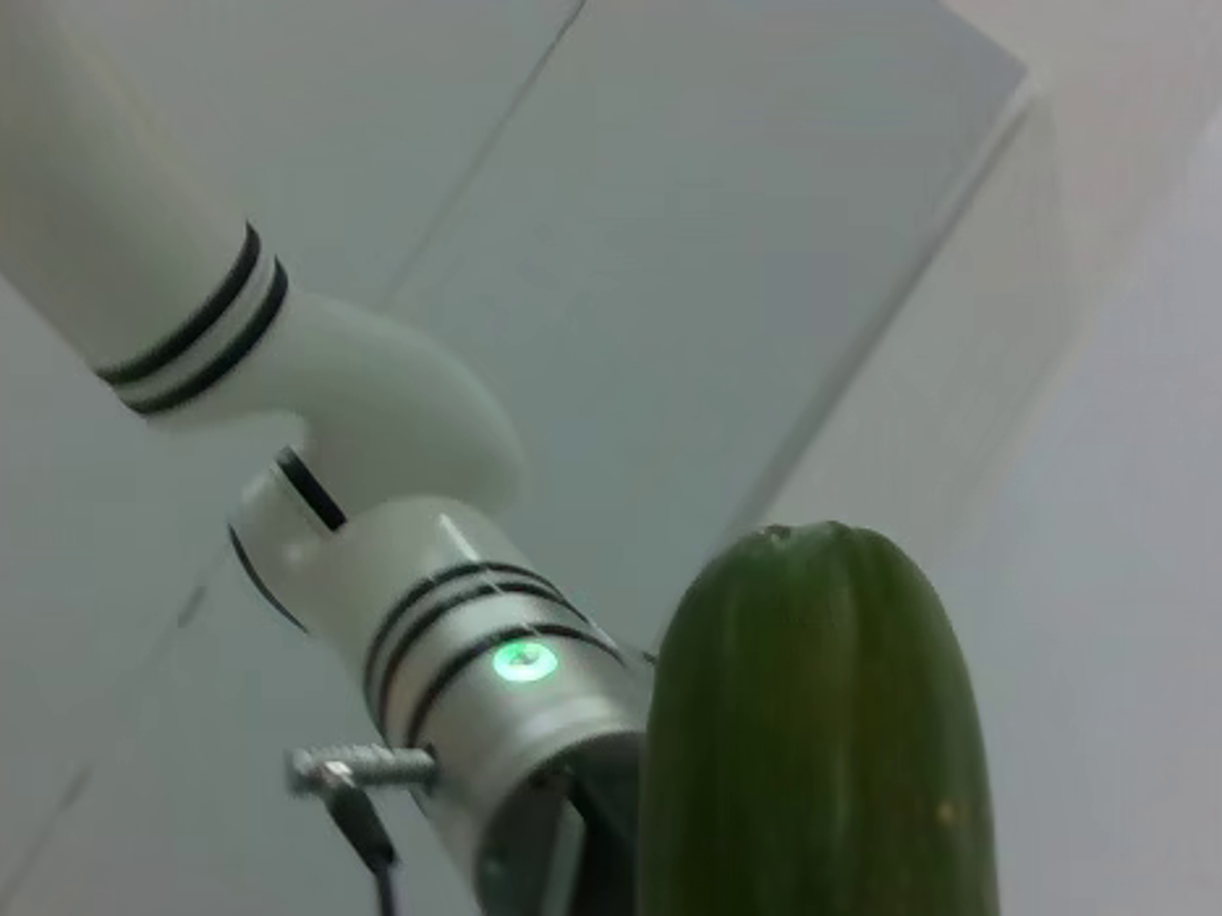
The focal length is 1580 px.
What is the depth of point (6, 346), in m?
1.087
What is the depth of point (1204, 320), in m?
0.778
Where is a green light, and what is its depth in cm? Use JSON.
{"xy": [524, 660], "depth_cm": 38.1}
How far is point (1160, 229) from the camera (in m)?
0.862
